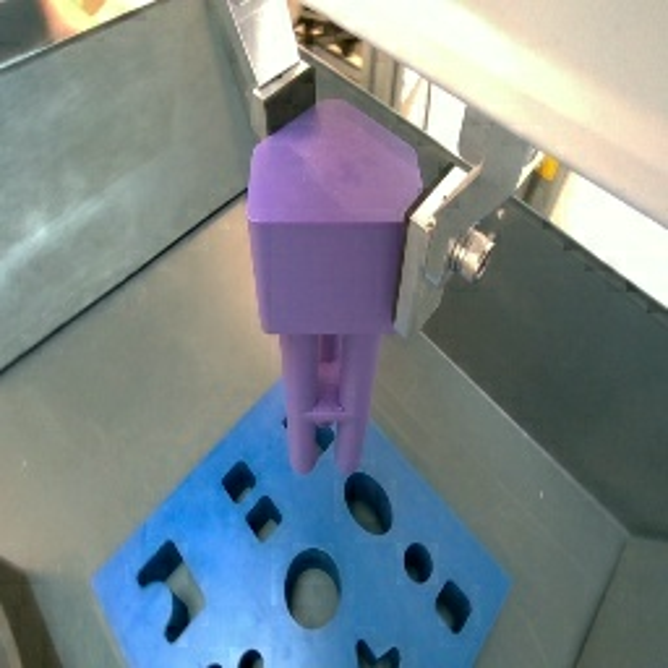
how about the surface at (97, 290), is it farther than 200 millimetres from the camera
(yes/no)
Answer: yes
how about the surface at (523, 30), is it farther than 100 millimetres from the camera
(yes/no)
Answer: no
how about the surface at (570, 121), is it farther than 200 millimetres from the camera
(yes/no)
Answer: no
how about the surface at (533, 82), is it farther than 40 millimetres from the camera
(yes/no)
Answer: yes
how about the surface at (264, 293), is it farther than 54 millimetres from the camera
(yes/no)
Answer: yes
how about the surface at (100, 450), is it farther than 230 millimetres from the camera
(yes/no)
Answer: yes
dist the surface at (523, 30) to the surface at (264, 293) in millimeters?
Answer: Straight line: 86 millimetres.
